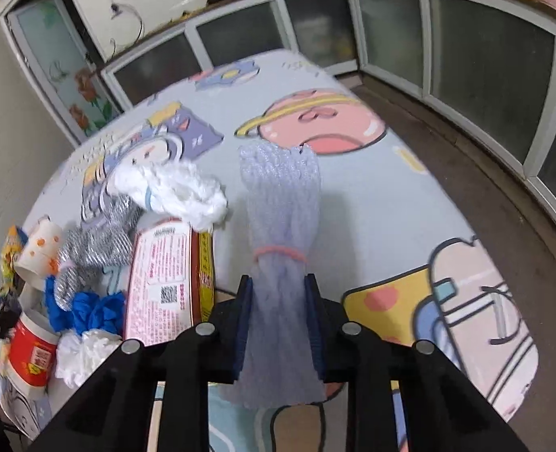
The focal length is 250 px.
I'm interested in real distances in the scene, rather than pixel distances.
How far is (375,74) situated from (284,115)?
48.43 inches

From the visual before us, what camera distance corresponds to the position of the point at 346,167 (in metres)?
0.208

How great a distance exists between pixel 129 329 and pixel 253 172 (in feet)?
0.416

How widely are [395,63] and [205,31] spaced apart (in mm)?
963

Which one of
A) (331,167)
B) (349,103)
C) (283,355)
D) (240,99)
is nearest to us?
(283,355)

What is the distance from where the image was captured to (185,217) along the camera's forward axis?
17.7 cm

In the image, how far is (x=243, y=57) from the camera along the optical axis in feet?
3.498

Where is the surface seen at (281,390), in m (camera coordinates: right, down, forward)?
(0.002, 0.078, 0.099)

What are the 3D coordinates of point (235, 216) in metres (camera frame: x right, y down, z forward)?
(-0.037, -0.008, 0.210)

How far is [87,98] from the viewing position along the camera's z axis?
1537 millimetres

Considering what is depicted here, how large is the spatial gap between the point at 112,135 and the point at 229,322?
22.55 inches

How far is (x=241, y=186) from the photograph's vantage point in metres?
0.229

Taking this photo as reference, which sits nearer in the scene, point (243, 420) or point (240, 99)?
point (243, 420)

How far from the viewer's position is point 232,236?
0.198 metres

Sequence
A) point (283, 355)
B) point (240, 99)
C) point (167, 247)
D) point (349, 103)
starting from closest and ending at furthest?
point (283, 355)
point (167, 247)
point (349, 103)
point (240, 99)

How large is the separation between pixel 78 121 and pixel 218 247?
233.5 cm

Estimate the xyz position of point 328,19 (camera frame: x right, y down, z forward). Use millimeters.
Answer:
(282, -1147, 1002)

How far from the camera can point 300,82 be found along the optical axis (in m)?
0.340

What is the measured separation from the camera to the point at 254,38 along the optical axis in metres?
1.000

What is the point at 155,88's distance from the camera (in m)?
1.047

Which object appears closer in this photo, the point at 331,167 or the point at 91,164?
the point at 331,167

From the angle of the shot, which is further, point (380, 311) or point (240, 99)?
point (240, 99)

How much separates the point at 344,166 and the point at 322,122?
7.9 cm
